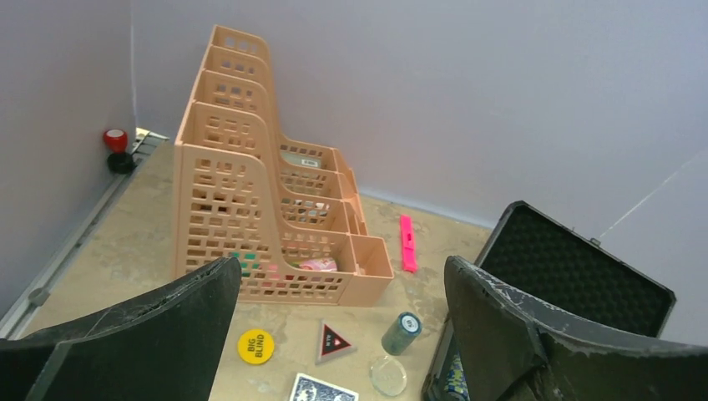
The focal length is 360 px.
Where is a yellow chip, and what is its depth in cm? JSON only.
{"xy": [256, 344], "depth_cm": 49.8}
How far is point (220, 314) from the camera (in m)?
0.128
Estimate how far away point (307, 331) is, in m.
0.544
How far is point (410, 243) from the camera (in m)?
0.757
